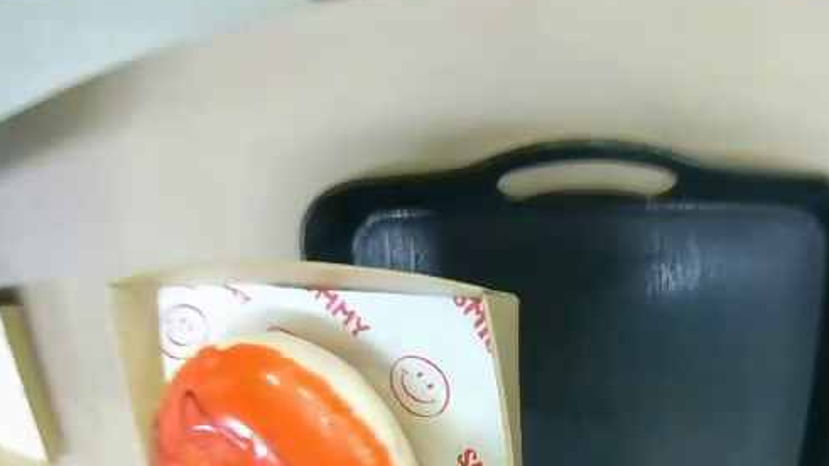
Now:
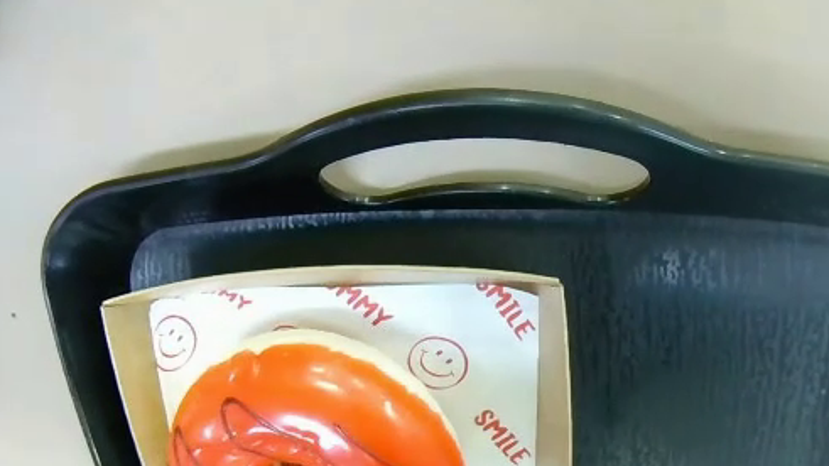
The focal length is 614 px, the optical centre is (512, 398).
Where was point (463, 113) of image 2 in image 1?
[582, 150]
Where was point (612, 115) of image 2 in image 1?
[655, 150]
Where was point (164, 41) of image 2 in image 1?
[380, 96]
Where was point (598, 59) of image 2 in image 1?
[646, 119]
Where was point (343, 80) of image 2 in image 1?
[501, 129]
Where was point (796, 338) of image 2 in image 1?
[770, 277]
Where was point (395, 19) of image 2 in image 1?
[531, 95]
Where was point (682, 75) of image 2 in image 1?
[693, 126]
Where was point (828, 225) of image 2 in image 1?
[782, 207]
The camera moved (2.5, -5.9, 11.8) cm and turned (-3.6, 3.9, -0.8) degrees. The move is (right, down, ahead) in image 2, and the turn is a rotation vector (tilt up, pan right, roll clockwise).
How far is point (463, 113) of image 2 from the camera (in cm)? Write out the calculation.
In image 1: (582, 150)
Lens distortion: too large to triangulate
Depth by eye ≈ 12.1 cm
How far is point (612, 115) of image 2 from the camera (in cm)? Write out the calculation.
In image 1: (655, 150)
Lens distortion: too large to triangulate
Depth by eye ≈ 12.2 cm
